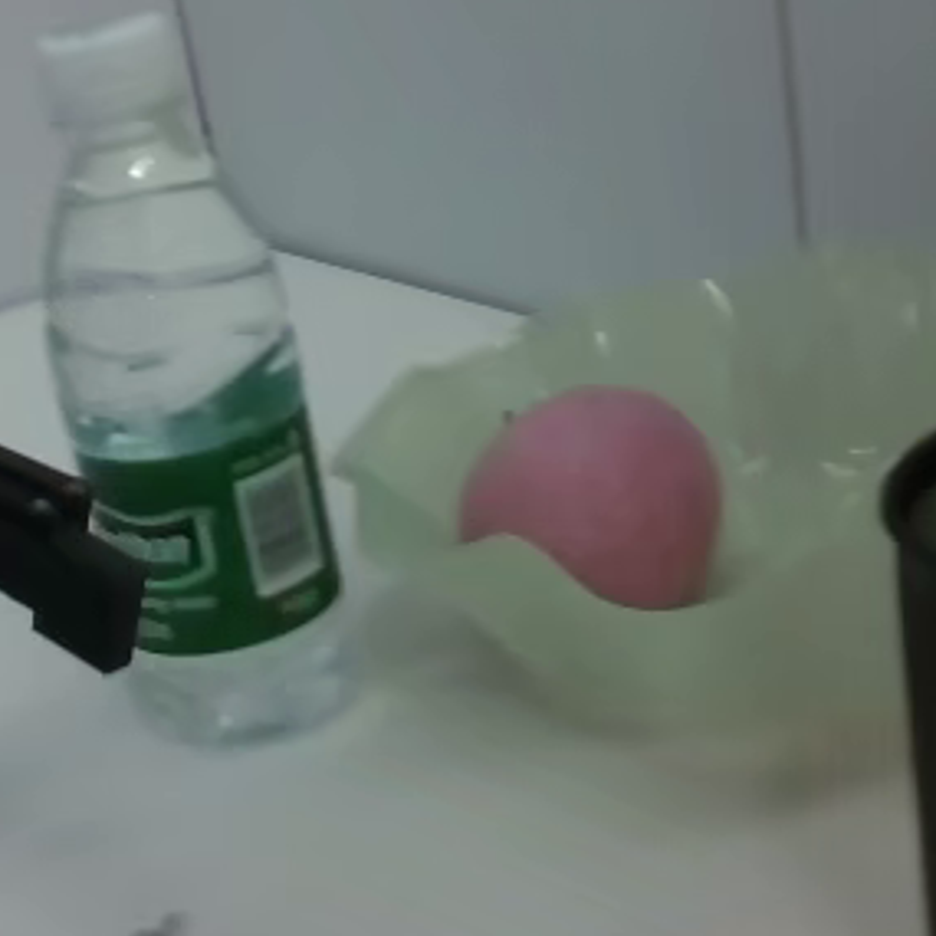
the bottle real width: 0.06 m
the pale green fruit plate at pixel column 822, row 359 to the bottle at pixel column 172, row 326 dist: 0.21 m
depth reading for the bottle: 0.46 m
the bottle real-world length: 0.18 m
